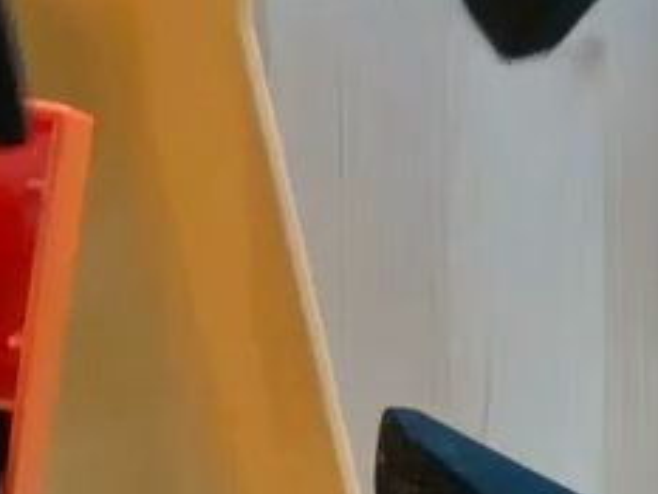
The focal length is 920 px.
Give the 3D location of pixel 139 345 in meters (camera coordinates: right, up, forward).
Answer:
(-0.042, -0.022, 0.198)

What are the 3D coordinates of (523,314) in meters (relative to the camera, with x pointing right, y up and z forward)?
(0.048, -0.018, 0.256)

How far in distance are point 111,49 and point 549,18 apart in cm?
12.0

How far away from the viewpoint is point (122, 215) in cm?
19.5

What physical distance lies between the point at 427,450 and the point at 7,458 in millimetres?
43

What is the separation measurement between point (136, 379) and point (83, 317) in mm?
18

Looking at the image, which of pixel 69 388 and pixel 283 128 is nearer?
pixel 69 388

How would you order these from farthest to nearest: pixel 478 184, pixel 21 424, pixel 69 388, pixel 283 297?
pixel 478 184
pixel 283 297
pixel 69 388
pixel 21 424

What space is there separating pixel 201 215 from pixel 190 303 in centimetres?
2.0

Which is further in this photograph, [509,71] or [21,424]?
[509,71]

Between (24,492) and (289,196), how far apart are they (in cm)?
13.2

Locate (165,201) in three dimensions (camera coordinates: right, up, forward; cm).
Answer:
(-3.6, 1.0, 19.7)

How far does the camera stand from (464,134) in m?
0.25

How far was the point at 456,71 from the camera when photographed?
248 millimetres

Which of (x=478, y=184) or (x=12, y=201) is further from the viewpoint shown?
(x=478, y=184)

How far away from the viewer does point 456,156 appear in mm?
247

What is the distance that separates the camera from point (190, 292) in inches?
7.95

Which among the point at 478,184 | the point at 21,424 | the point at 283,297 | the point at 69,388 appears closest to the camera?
the point at 21,424

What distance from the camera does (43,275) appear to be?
0.329 ft

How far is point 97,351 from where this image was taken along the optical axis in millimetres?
195

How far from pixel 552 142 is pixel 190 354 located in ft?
0.38

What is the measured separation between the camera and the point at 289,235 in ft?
0.73

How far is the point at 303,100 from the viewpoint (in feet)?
0.75
